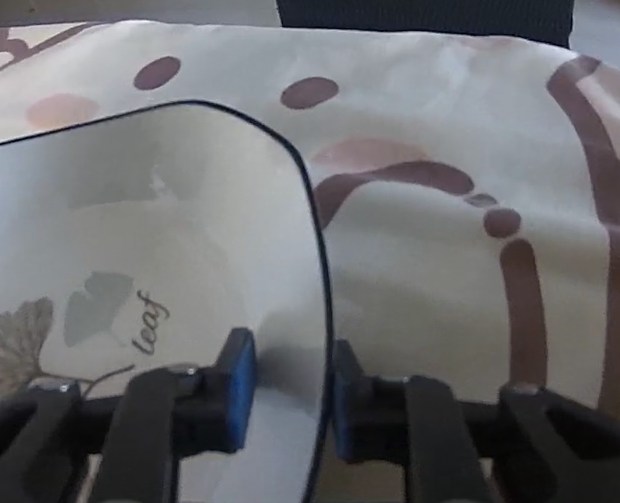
Of the pair the spot at column 339, row 230 and the spot at column 469, row 489, the one farther out is the spot at column 339, row 230.
The depth at the spot at column 189, row 426 is 8.9 centimeters.
When the spot at column 395, row 448 and the spot at column 189, row 305 are compared by distance to the camera, the closer is the spot at column 395, row 448.
The spot at column 572, row 298 appears at a camera distance of 22.5 centimeters.
Straight-line distance, the spot at column 189, row 426 to the spot at column 469, row 489: 4.6 centimeters.
The depth at the spot at column 75, row 15 is 187.6 centimeters.
